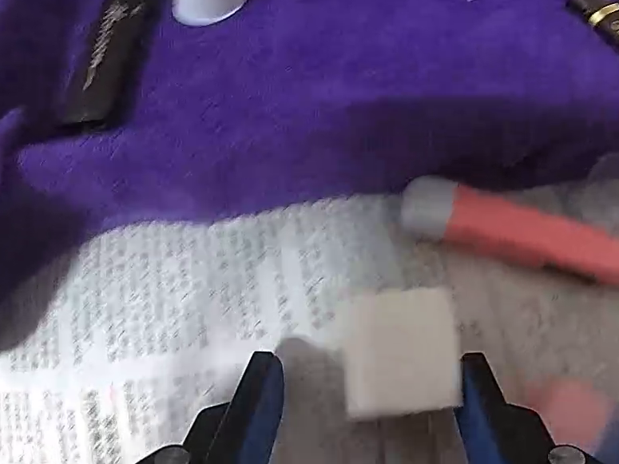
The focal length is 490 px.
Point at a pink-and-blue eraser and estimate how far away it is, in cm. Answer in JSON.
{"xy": [584, 414], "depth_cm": 11.1}
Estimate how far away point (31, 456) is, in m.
0.11
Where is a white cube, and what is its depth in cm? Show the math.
Pixel: (404, 354)
Endpoints: (341, 359), (460, 345)
Size in pixels = sqrt((460 - 341)^2 + (359 - 345)^2) = 120 px
True size ≈ 2.7 cm
Depth = focal length * true size / size in pixels = 490 * 2.7 / 120 = 11.0 cm
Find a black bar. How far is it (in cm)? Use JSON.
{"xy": [105, 54], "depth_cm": 15.0}
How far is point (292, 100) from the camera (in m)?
0.16
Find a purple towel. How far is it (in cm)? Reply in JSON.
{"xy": [376, 46], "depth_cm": 17.2}
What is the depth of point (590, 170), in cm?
15.1
